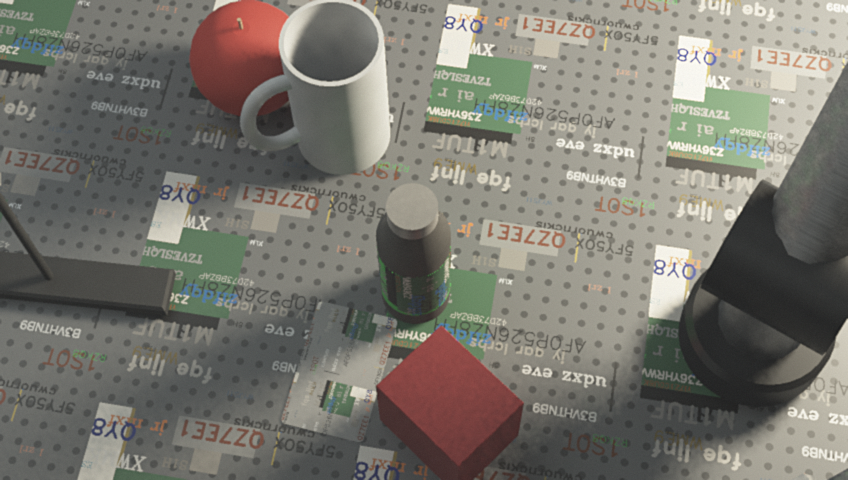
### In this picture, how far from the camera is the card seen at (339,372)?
86.1 cm

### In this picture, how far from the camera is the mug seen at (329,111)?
84.7 cm

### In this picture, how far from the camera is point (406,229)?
76.6 cm

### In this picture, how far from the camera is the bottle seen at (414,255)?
78.9 cm

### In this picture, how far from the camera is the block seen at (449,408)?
78.2 cm

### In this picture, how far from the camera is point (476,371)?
79.2 cm

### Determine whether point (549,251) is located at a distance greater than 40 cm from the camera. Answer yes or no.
yes

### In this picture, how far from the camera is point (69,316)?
88.1 cm

